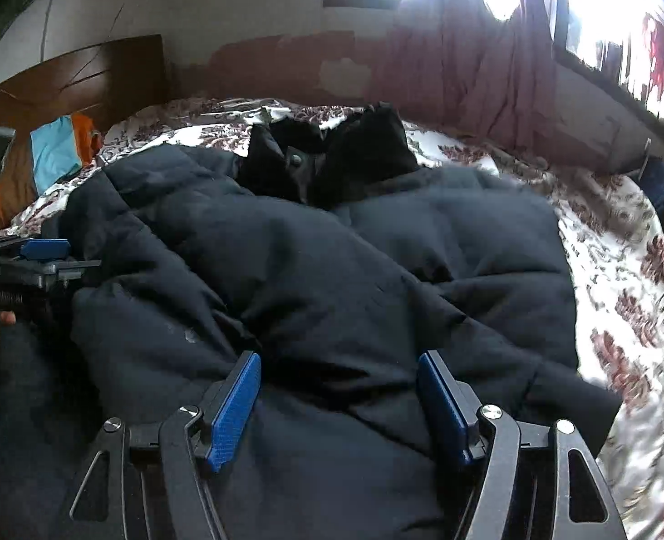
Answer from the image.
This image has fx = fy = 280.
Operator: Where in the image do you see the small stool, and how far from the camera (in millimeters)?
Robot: I can't answer that: there isn't a small stool in the photo.
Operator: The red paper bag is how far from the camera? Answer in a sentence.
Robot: I'd need a view that shows the red paper bag, and this one doesn't.
Operator: the spot at (403, 147) or the snap button nearer to camera
Answer in a sentence.
Robot: Weighing the spot at (403, 147) against the snap button for camera distance, the nearer is the spot at (403, 147).
Operator: Depth reading at the maroon curtain? Answer in a sentence.
Robot: The camera sees the maroon curtain at a depth of 659 millimetres.
